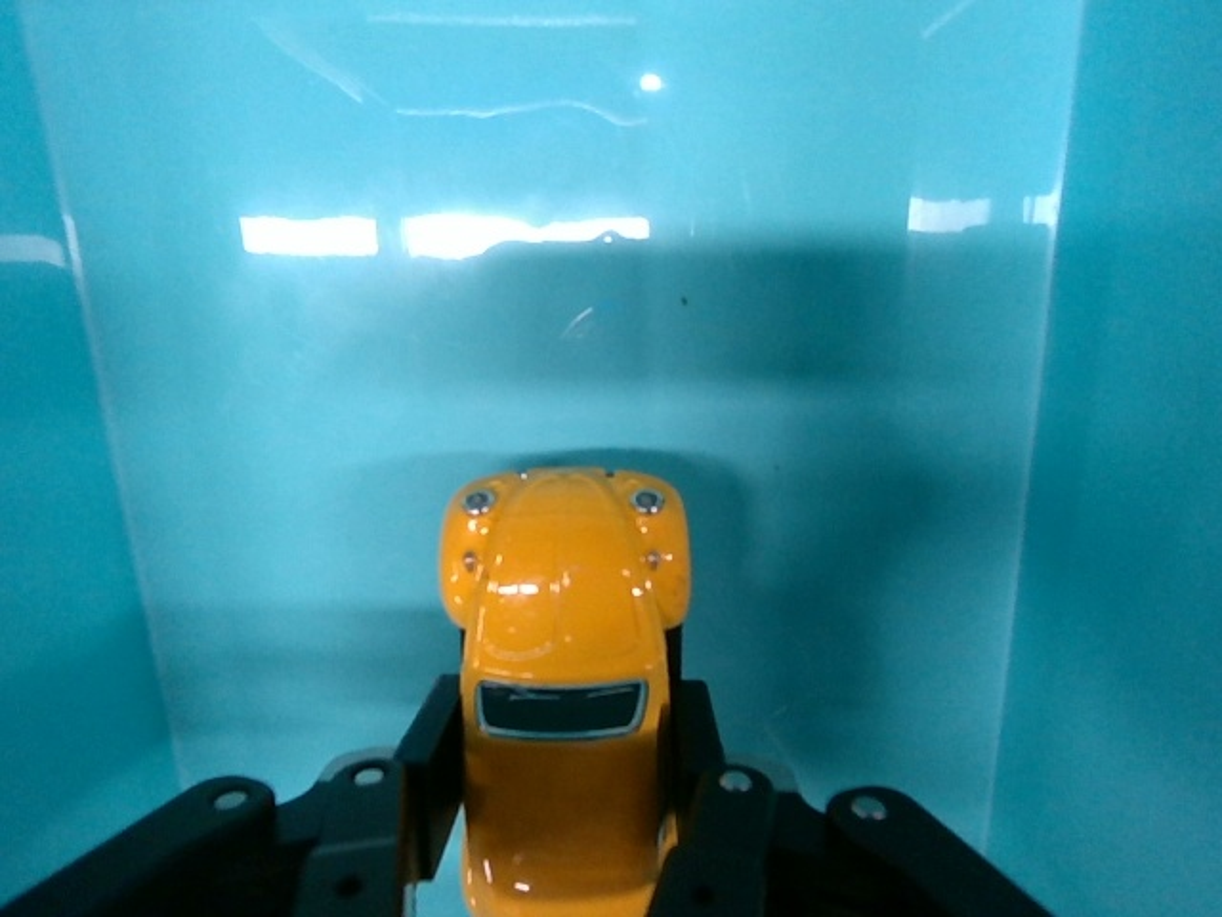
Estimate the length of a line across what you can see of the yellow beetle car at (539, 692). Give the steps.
Real size ≈ 3.7 cm
Endpoints: (463, 692), (669, 692)
Size in pixels = 669 − 463 = 206 px
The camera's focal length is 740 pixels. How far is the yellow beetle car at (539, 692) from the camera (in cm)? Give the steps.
Distance = focal length × real size / size in pixels = 740 × 3.7 / 206 = 13.3 cm
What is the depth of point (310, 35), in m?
0.157
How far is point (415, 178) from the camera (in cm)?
16.4
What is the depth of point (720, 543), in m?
0.186
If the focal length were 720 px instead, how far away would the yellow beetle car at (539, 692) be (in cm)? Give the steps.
Distance = focal length × real size / size in pixels = 720 × 3.7 / 206 = 12.9 cm
